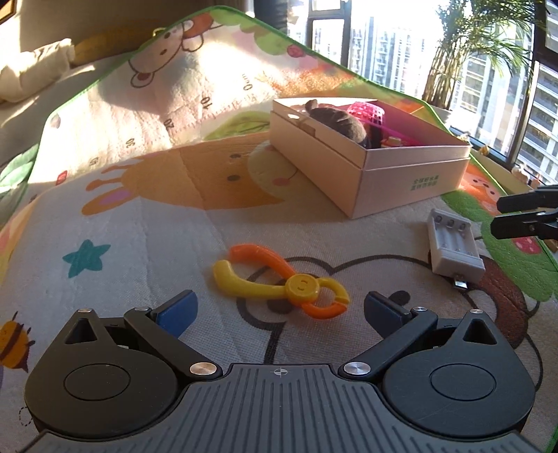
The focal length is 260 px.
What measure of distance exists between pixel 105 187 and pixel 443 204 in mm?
407

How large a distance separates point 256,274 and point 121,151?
1.651ft

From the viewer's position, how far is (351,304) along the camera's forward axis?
16.6cm

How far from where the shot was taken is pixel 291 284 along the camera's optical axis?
16.3 cm

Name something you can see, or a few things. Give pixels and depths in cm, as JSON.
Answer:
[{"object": "charger", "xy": [453, 247], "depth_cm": 19.6}, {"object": "box", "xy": [401, 174], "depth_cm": 22.2}]

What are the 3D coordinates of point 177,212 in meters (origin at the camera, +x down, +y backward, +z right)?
(-0.017, -0.234, -0.097)

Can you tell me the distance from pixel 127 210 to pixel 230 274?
0.141 meters

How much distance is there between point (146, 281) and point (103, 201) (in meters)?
0.139

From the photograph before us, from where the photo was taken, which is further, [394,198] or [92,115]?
[92,115]

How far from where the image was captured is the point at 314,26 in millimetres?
2538

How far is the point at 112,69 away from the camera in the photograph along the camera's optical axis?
0.488m

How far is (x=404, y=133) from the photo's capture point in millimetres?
355

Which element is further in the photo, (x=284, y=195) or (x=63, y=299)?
(x=284, y=195)

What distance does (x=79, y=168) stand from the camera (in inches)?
18.61

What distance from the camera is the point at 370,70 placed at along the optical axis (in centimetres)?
230.0

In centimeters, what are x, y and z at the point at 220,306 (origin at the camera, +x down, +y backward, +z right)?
(5.0, -16.1, -3.8)

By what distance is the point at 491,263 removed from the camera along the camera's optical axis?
0.633ft

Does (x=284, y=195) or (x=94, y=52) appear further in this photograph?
(x=94, y=52)
